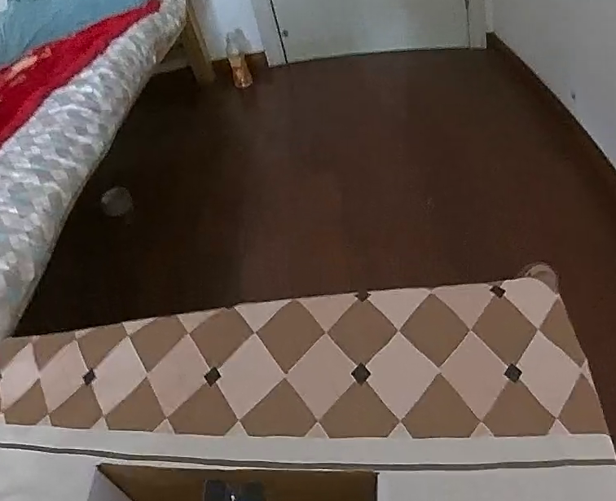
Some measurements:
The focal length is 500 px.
[request] Distance of the spot at [547, 286] from the lens? I need it in metres. Just the number.
[reply] 0.42
[request] Quick one: depth of the spot at [308, 157]? I need it in metres. Just the number.
[reply] 1.48
[request] Distance to the spot at [425, 82] exceeds distance to the spot at [336, 177] by how much? I need it in metres. Just the number.
[reply] 0.40
[request] What's the z-distance of the spot at [465, 6] from the camera? I need it in metres. Just the number.
[reply] 1.88
[request] what is distance of the spot at [323, 86] to the camera
I need it in metres. Just the number.
[reply] 1.85
[request] Distance of the spot at [261, 85] from the lens? I need it in metres. Just the number.
[reply] 1.95
[request] Determine the distance from the spot at [547, 286] to the spot at [425, 82]. I need it in metres. Just the number.
[reply] 1.53
